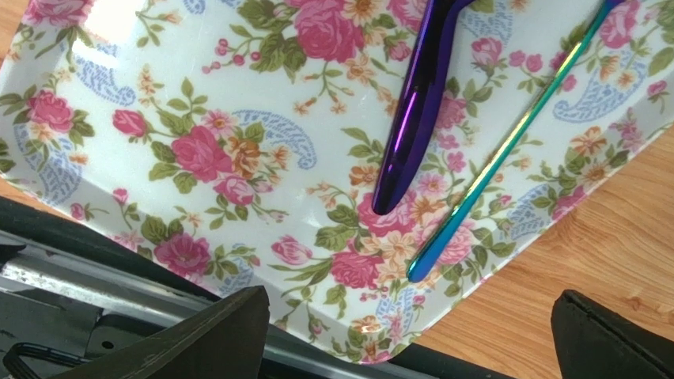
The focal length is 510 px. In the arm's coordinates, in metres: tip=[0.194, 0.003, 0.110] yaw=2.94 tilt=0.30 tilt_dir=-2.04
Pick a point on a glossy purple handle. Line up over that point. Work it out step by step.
Glossy purple handle: pixel (422, 85)
Where the gripper would land: (392, 162)
Error right in the picture ~ 0.013 m
Error up in the picture ~ 0.034 m
Picture right, in the arm's axes = (cos(yaw), sin(yaw)) = (cos(2.94), sin(2.94)) = (-0.980, 0.200)
Picture up, in the arm's axes = (-sin(yaw), cos(yaw)) = (-0.200, -0.980)
Move = error right * picture right + error up * picture up = 0.013 * (-0.980, 0.200) + 0.034 * (-0.200, -0.980) = (-0.020, -0.031) m
Goal = tip + move = (0.194, 0.003) + (-0.020, -0.031) = (0.174, -0.028) m
Length of the move = sqrt((-0.020)**2 + (-0.031)**2) = 0.037 m
Lined up before moving (within 0.02 m)? 0.037 >= 0.02, so no
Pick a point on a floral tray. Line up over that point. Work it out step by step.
Floral tray: pixel (147, 97)
Where the gripper would land: (392, 162)
Error right in the picture ~ -0.099 m
Error up in the picture ~ 0.031 m
Picture right, in the arm's axes = (cos(yaw), sin(yaw)) = (cos(2.94), sin(2.94)) = (-0.980, 0.200)
Picture up, in the arm's axes = (-sin(yaw), cos(yaw)) = (-0.200, -0.980)
Move = error right * picture right + error up * picture up = -0.099 * (-0.980, 0.200) + 0.031 * (-0.200, -0.980) = (0.091, -0.050) m
Goal = tip + move = (0.194, 0.003) + (0.091, -0.050) = (0.285, -0.047) m
Length of the move = sqrt(0.091**2 + (-0.050)**2) = 0.104 m
Lined up before moving (within 0.02 m)? 0.104 >= 0.02, so no
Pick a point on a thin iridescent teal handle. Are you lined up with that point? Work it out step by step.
Thin iridescent teal handle: pixel (510, 144)
Where the gripper would land: (392, 162)
Error right in the picture ~ 0.053 m
Error up in the picture ~ 0.006 m
Picture right, in the arm's axes = (cos(yaw), sin(yaw)) = (cos(2.94), sin(2.94)) = (-0.980, 0.200)
Picture up, in the arm's axes = (-sin(yaw), cos(yaw)) = (-0.200, -0.980)
Move = error right * picture right + error up * picture up = 0.053 * (-0.980, 0.200) + 0.006 * (-0.200, -0.980) = (-0.053, 0.005) m
Goal = tip + move = (0.194, 0.003) + (-0.053, 0.005) = (0.141, 0.008) m
Length of the move = sqrt((-0.053)**2 + 0.005**2) = 0.053 m
Lined up (within 0.02 m)? 0.053 >= 0.02, so no
